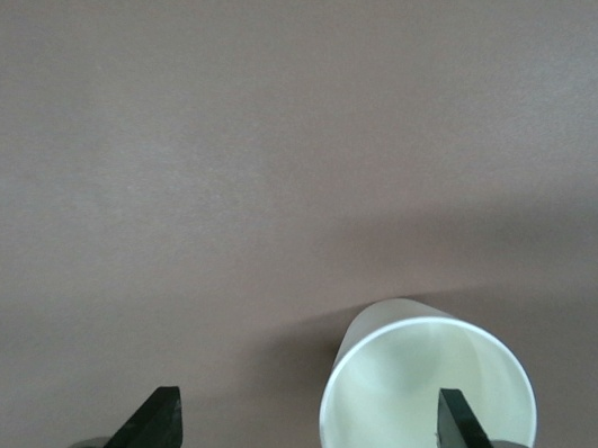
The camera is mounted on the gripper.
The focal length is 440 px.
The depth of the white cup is 23.5 centimeters.
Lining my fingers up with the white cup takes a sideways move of 4.7 centimeters right.
